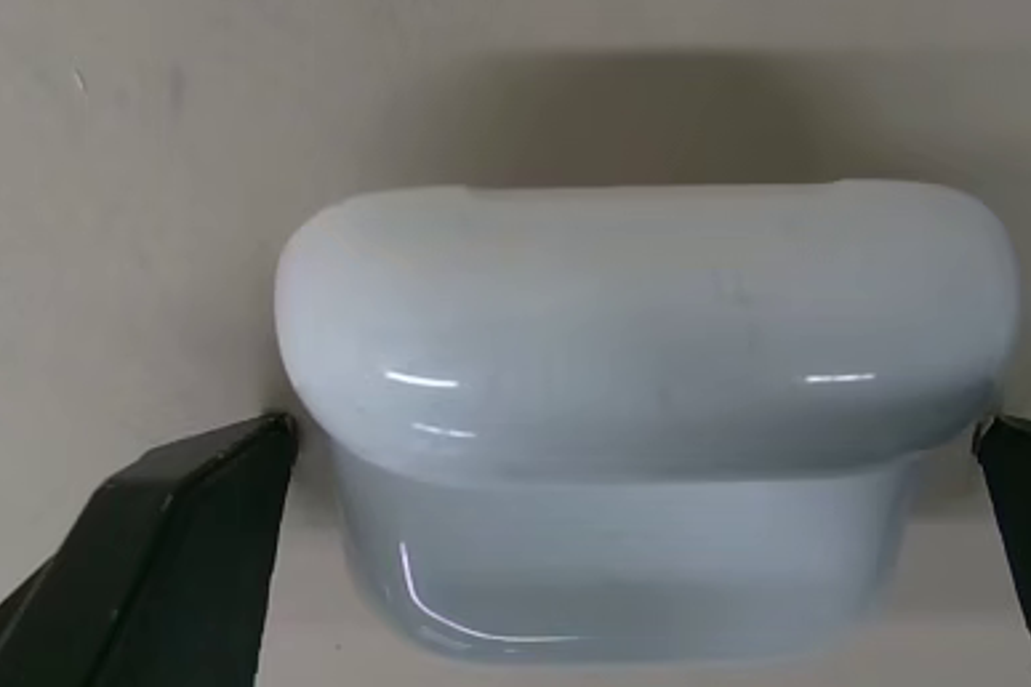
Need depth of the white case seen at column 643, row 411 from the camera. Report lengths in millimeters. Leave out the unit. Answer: 74
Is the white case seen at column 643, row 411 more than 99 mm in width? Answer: No.
